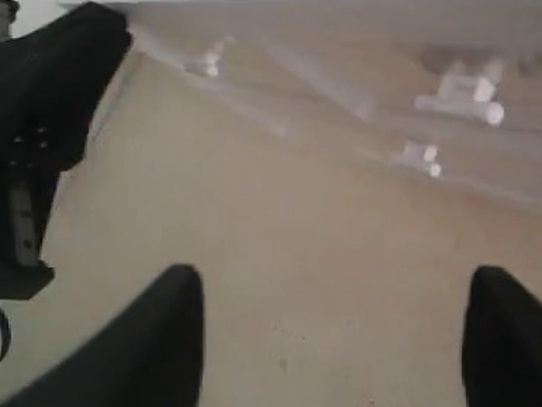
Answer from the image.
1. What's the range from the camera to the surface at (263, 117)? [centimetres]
It's 43.9 centimetres away.
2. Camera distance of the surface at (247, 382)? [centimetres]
Close to 50.5 centimetres.
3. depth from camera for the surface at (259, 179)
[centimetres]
It's 61.8 centimetres away.
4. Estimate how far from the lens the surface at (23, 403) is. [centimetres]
I'd say 8.0 centimetres.
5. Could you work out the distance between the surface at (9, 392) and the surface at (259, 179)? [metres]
Somewhere around 0.409 metres.
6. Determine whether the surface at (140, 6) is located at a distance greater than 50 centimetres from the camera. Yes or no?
No.
